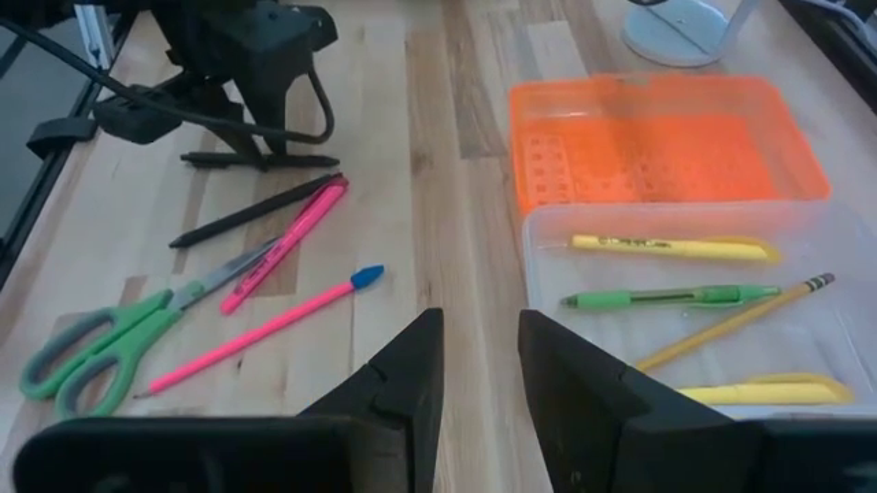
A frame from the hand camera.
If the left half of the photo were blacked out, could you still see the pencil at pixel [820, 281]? yes
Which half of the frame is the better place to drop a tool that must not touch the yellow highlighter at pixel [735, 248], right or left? left
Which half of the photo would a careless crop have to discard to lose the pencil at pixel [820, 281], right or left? right
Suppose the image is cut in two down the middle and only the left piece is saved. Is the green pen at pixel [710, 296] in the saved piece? no
